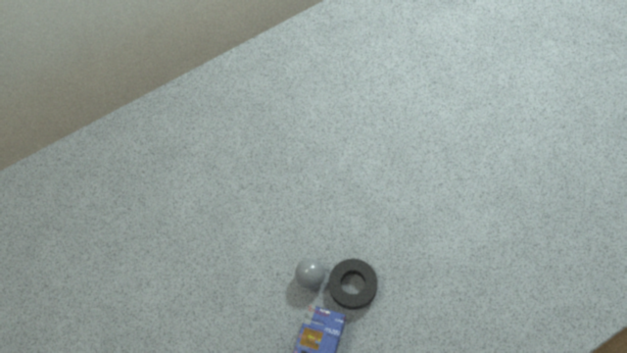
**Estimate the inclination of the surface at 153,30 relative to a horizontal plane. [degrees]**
90

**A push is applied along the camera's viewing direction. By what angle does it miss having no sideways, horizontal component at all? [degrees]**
27

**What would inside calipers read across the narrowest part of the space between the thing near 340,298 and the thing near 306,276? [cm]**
0.5

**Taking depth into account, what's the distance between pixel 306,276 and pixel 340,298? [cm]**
5.2

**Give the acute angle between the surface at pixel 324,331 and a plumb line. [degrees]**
90

